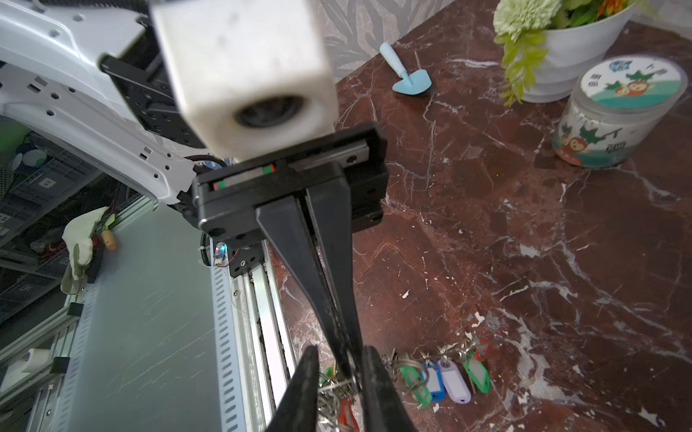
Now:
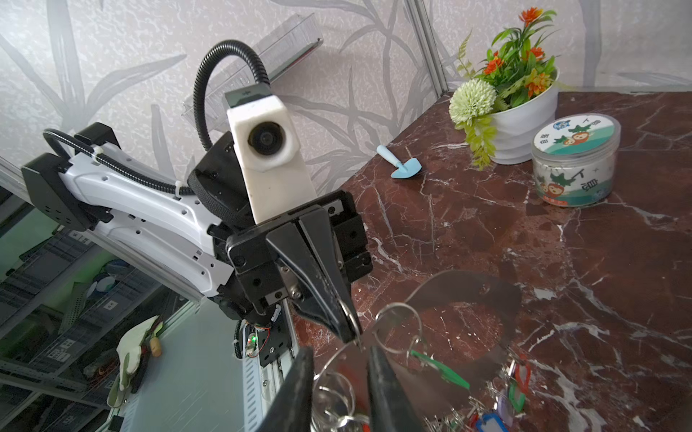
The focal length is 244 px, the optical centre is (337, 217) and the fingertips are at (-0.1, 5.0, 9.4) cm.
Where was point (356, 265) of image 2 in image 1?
[364, 221]
